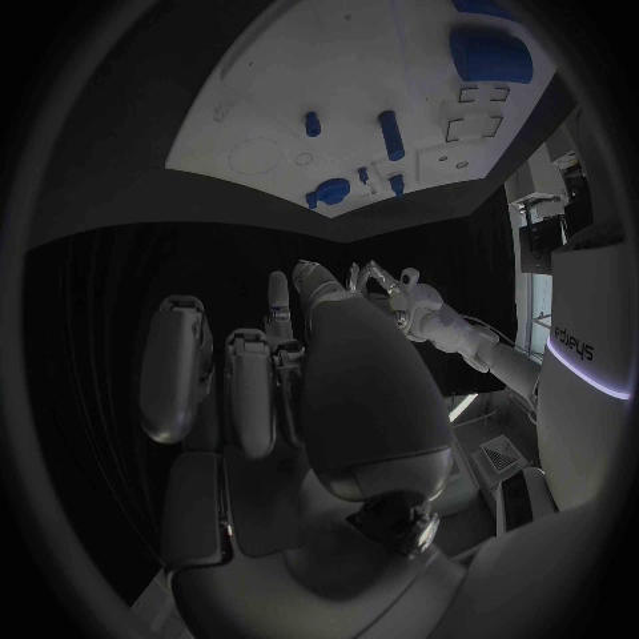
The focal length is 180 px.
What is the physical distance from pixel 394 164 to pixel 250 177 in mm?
212

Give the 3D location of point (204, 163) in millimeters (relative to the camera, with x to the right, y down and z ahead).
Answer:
(-120, -136, 144)

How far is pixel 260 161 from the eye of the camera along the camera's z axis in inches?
7.00

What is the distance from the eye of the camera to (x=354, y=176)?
25.5cm

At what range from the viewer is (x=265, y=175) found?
8.15 inches

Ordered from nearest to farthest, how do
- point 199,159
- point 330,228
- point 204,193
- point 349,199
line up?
1. point 199,159
2. point 204,193
3. point 349,199
4. point 330,228

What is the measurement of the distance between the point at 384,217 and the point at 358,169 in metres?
0.327

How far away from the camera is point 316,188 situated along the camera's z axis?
27.6 centimetres

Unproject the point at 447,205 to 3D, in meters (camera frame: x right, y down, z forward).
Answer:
(0.410, -0.282, 0.421)

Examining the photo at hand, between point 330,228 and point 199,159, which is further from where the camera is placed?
point 330,228

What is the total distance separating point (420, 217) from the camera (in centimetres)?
54.4

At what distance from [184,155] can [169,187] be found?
6.0 centimetres

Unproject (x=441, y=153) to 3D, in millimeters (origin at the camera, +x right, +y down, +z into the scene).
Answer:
(183, -193, 179)

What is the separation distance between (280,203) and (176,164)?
20.4 centimetres

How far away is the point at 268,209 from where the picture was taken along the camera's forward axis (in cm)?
32.1

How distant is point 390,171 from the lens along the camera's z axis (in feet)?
0.777

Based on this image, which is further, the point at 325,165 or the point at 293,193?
the point at 293,193

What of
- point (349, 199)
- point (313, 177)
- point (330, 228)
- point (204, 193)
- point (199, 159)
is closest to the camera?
point (199, 159)

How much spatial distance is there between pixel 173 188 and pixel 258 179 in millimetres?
115

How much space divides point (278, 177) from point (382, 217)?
0.406 m

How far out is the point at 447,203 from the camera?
1.317 ft

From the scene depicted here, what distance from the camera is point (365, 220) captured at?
1.705ft

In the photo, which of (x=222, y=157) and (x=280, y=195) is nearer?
(x=222, y=157)
